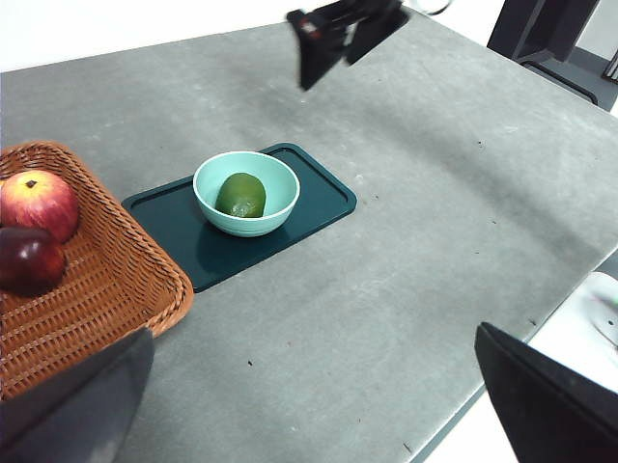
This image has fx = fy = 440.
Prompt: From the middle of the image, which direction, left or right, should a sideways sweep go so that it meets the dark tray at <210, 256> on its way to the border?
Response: left

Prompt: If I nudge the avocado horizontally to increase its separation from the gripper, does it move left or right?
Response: left

